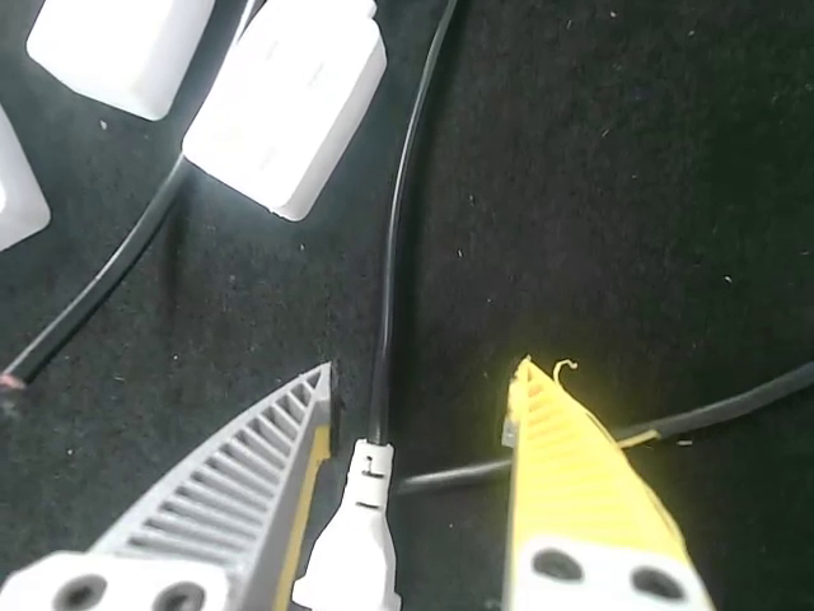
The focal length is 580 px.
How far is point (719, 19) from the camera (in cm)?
14.6
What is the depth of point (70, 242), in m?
0.15
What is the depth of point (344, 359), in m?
0.15
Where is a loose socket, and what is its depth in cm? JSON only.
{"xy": [286, 110], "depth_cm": 13.2}
